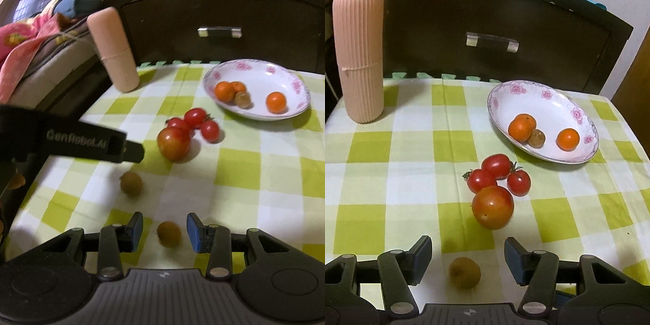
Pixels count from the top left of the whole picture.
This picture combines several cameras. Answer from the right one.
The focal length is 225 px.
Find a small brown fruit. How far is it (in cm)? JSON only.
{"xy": [464, 271], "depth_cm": 17.9}
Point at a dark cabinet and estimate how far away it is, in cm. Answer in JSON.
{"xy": [500, 23], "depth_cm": 28.9}
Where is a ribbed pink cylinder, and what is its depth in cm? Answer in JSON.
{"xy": [358, 53], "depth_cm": 18.5}
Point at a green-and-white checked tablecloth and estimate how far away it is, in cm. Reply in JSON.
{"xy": [410, 149], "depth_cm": 26.6}
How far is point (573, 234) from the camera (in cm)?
24.2
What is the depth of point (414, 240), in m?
0.207
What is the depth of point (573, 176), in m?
0.289
